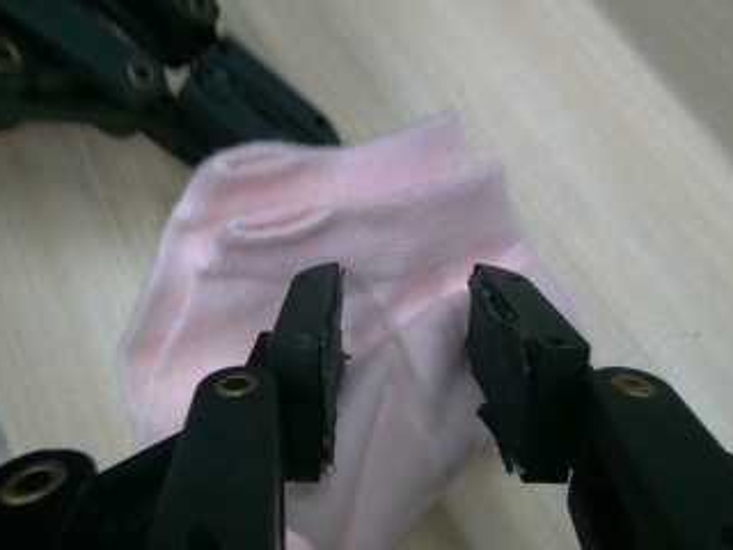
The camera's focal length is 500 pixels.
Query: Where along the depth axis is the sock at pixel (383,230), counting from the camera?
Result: 9.4 cm
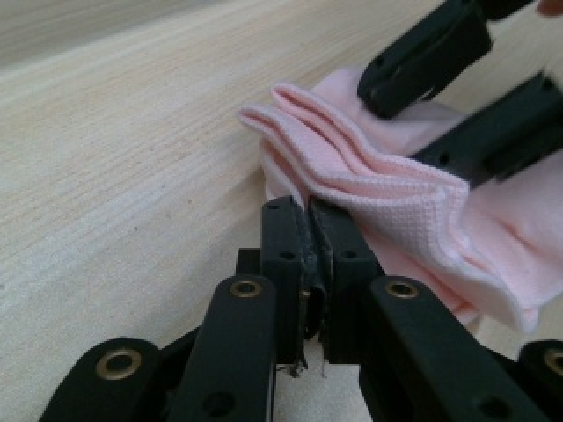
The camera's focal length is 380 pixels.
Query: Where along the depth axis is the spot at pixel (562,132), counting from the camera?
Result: 9.6 cm
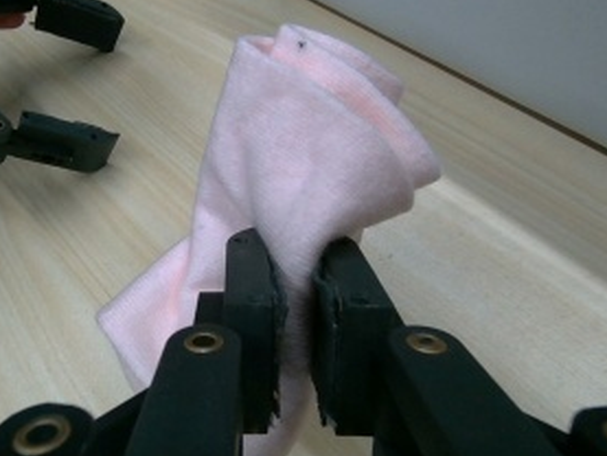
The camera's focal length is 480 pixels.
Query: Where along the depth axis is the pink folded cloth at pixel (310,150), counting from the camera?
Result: 8.8 cm
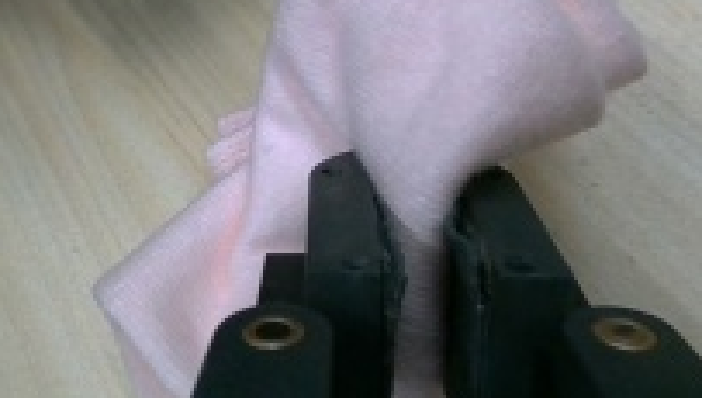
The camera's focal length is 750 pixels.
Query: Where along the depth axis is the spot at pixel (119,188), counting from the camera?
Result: 15.5 cm
